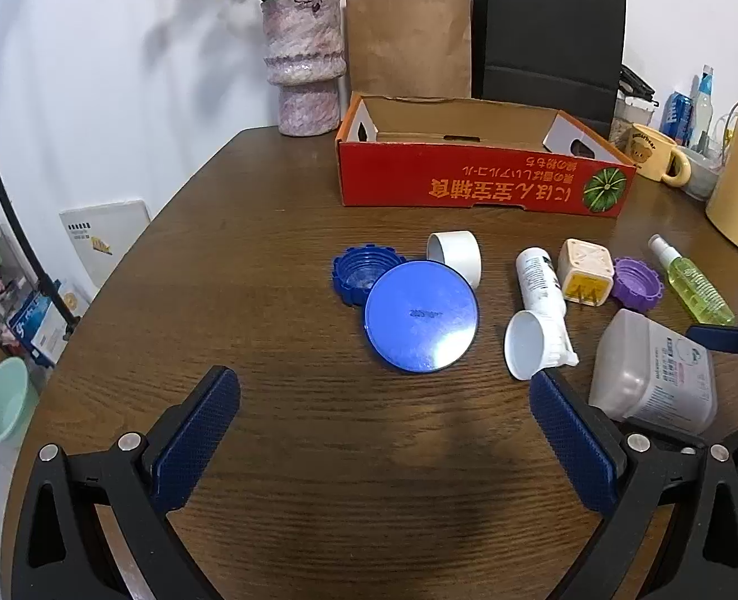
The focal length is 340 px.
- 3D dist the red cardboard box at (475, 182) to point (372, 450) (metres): 0.25
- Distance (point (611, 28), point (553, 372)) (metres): 0.59
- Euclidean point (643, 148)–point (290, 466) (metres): 0.64
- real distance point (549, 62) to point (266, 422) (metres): 0.58
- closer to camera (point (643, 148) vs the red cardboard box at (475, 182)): red cardboard box at (475, 182)
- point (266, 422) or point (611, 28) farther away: point (611, 28)
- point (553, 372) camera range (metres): 0.10
